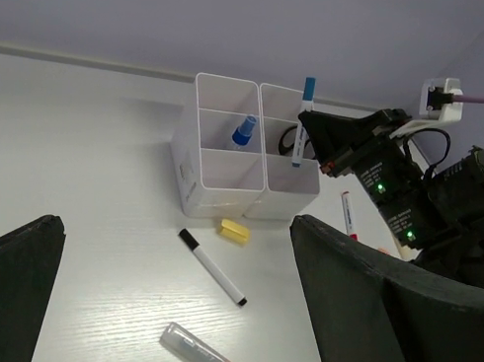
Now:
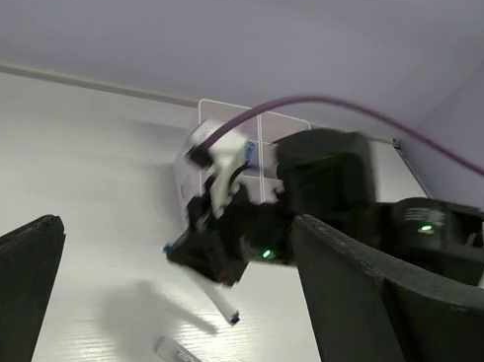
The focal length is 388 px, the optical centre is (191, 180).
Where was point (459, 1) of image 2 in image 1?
out of view
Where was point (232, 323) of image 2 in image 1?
[239, 305]
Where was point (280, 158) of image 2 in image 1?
moved
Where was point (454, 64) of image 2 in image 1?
[463, 28]
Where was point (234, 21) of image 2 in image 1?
out of view
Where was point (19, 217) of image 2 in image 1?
[13, 204]
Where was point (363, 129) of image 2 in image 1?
[367, 100]
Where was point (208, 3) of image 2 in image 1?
out of view
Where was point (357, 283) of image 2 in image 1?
on the gripper
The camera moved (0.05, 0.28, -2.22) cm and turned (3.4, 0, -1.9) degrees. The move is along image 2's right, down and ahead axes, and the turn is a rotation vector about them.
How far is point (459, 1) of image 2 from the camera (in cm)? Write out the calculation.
Match in image 1: out of view, so can't triangulate
Depth by eye: about 71.5 cm
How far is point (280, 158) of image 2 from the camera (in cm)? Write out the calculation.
Match in image 1: it moved, so can't triangulate
Depth by eye: about 30.0 cm
